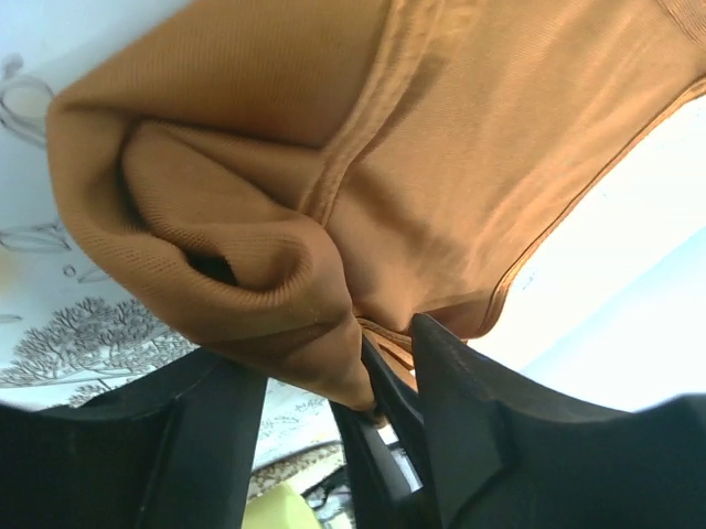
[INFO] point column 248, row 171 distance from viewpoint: 9 cm
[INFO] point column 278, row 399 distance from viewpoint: 23 cm
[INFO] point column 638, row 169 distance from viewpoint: 24 cm
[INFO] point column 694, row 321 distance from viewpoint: 56 cm
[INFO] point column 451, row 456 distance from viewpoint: 10 cm
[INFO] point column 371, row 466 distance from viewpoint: 15 cm
